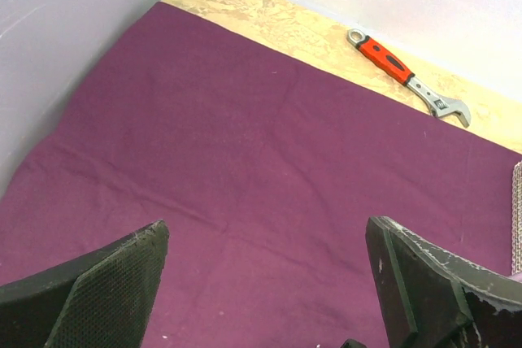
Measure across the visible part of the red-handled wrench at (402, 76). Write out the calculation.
True size ≈ 25.0 cm
Edge pixels: (347, 38), (469, 123)
Size in the image = √((469 − 347)² + (123 − 38)²) = 149 px
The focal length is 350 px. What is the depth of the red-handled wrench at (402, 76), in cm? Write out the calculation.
Depth = focal length × true size / size in the image = 350 × 25.0 / 149 = 58.7 cm
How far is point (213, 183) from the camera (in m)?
0.449
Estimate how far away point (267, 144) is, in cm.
48.8
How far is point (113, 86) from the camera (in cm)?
47.2
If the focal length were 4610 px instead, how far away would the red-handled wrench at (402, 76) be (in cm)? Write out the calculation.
Depth = focal length × true size / size in the image = 4610 × 25.0 / 149 = 773.5 cm
